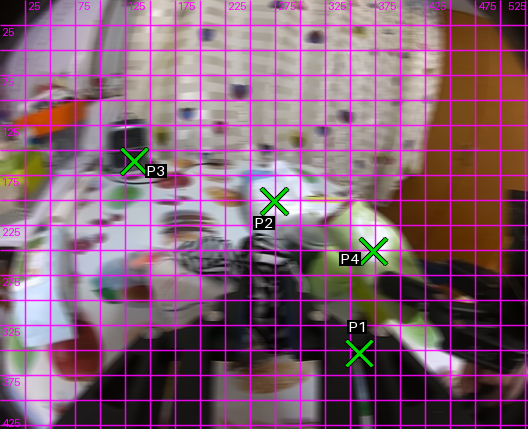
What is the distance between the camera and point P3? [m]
0.421
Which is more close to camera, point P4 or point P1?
point P1
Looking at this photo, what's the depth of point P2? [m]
0.298
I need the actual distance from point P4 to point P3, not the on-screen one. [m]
0.528
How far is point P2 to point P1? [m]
0.252
